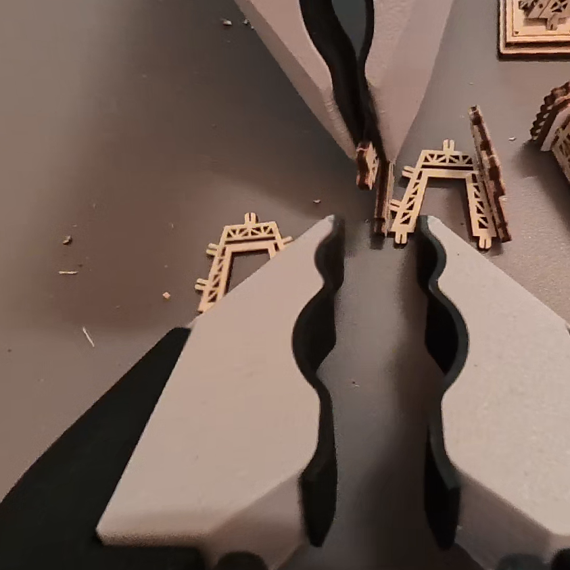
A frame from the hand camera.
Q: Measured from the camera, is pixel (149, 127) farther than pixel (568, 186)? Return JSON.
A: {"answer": true}
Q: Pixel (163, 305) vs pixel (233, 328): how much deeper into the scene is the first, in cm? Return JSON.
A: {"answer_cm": 6.8}
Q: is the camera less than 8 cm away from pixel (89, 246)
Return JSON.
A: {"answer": false}
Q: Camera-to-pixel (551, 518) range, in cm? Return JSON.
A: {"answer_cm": 6.1}
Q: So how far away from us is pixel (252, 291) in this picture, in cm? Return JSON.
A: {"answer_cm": 10.6}
